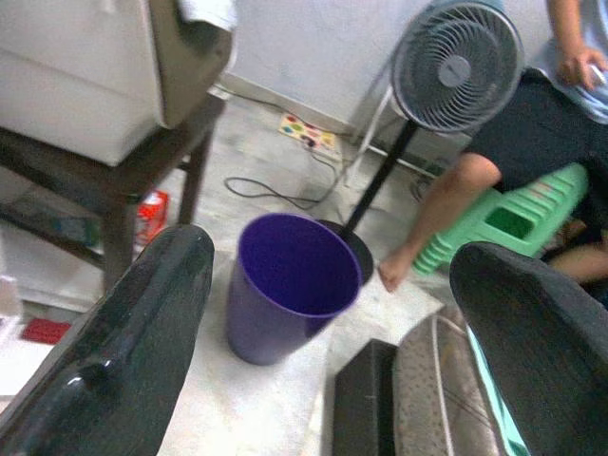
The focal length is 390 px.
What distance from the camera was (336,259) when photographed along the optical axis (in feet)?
2.96

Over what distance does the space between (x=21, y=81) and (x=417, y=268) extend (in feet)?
4.08

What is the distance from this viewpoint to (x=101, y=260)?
0.72 meters

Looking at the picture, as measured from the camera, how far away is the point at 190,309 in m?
0.08

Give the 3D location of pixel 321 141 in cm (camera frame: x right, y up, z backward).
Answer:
(8.2, 40.0, -178.9)

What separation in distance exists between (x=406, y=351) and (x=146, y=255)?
2.667ft

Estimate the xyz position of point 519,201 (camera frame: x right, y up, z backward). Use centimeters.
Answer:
(67.7, 8.0, -120.3)

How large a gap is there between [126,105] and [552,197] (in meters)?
1.21

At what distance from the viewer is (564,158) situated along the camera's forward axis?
1051 millimetres

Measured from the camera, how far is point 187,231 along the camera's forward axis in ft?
0.30

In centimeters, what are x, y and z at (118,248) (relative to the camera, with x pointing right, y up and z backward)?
(-31.6, -3.6, -65.7)

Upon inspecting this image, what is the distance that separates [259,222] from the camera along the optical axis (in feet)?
2.76

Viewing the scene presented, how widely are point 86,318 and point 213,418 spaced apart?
858 millimetres

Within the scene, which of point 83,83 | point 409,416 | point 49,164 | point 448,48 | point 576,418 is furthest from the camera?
point 448,48

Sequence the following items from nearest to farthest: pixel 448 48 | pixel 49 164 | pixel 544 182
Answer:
pixel 49 164 < pixel 448 48 < pixel 544 182

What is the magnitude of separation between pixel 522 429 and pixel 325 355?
39.06 inches

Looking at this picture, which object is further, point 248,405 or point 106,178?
point 248,405

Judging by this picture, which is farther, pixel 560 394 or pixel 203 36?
pixel 203 36

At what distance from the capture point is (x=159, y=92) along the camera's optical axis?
0.48 m

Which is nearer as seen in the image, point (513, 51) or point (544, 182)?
point (513, 51)

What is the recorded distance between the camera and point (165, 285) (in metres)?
0.07

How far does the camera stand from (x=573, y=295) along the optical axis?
6.9 cm

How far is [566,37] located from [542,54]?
8.8 centimetres
